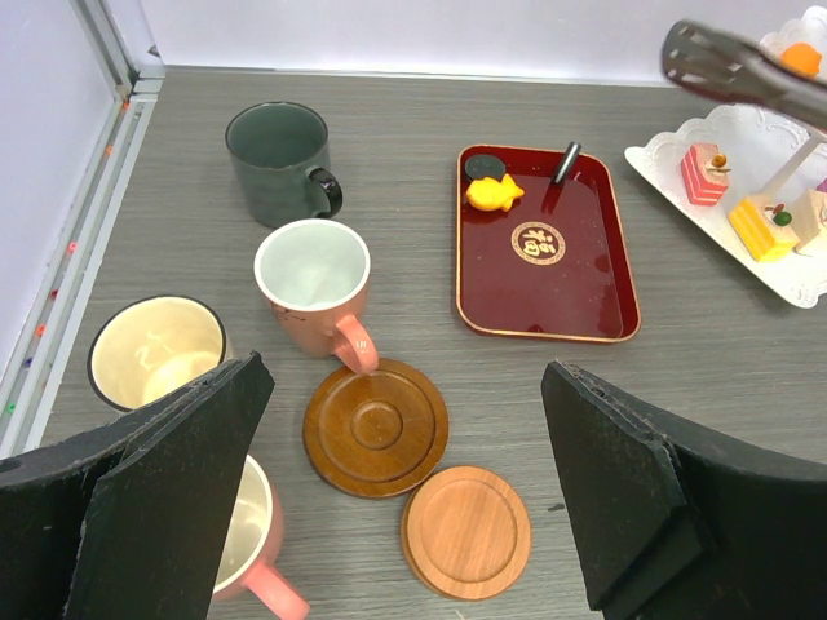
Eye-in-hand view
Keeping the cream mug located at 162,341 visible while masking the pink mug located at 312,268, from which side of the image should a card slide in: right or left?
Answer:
right
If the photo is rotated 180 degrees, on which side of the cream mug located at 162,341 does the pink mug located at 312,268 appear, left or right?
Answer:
left
